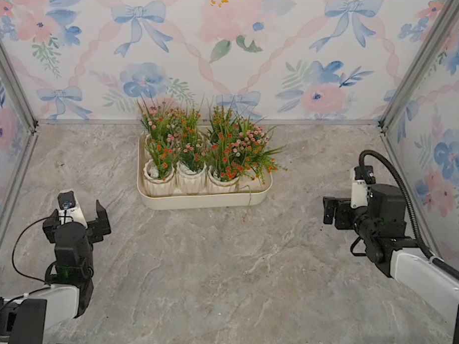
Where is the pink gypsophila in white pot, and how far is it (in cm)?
(158, 121), 100.1 cm
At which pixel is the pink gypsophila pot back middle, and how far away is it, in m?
(192, 167), 1.031 m
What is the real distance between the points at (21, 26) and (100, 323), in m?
0.789
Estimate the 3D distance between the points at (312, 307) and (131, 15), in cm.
85.8
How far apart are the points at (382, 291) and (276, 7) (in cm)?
75.2
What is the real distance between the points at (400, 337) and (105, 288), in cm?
67.6
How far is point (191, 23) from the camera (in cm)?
100.7
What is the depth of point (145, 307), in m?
0.862
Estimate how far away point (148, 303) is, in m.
0.869
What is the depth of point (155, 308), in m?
0.860
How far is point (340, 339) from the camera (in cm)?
82.0
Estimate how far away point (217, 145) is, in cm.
94.9
